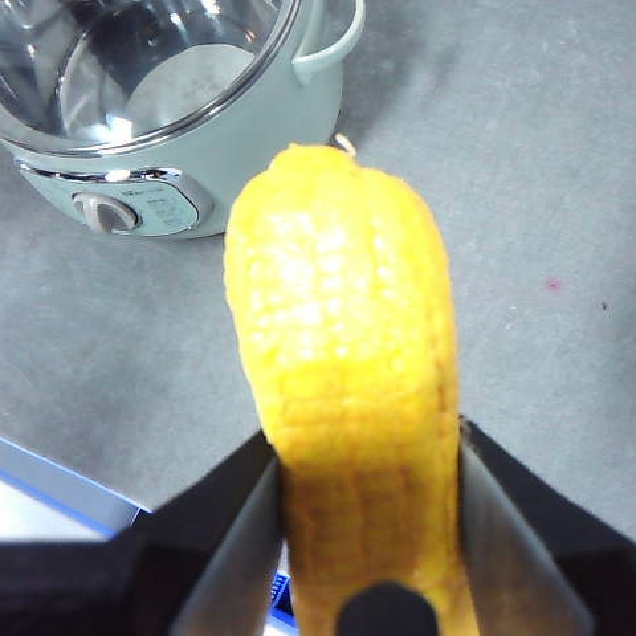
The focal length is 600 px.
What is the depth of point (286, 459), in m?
0.107
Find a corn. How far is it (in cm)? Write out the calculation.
Position in the image: (338, 292)
Endpoints: (255, 400), (456, 384)
Apparent span = √((456 - 255)² + (400 - 384)²) = 202 px
Actual span ≈ 3.6 cm
Distance = focal length · actual span / apparent span = 600 · 3.6 / 202 = 10.7 cm
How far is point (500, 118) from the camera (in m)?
0.474
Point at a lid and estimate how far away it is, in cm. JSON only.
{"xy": [65, 76], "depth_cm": 47.5}
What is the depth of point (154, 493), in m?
0.423
